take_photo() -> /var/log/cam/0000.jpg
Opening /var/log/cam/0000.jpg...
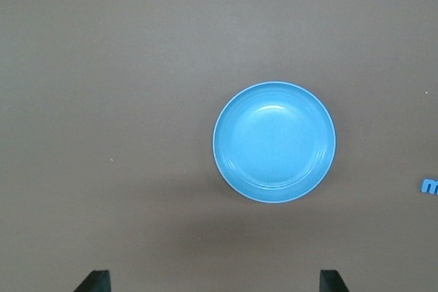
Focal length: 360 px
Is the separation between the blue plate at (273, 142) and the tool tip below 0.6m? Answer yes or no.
Yes
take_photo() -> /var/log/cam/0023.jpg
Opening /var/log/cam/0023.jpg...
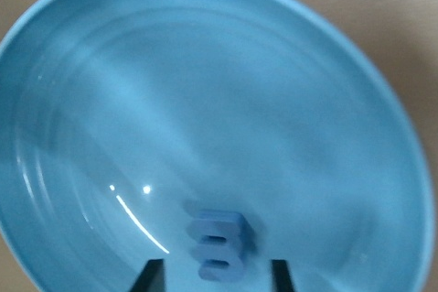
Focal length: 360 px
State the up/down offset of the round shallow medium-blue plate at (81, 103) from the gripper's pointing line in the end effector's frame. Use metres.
Up by 0.081m
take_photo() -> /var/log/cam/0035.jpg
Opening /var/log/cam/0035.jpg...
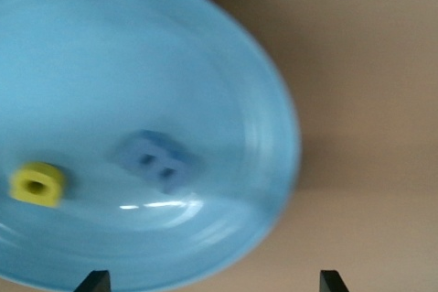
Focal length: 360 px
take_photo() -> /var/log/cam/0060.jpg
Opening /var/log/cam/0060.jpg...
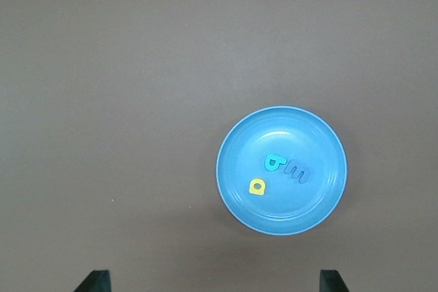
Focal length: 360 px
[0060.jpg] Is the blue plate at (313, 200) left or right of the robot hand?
Right
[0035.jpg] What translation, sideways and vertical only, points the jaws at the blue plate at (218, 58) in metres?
Right by 0.001m, up by 0.101m
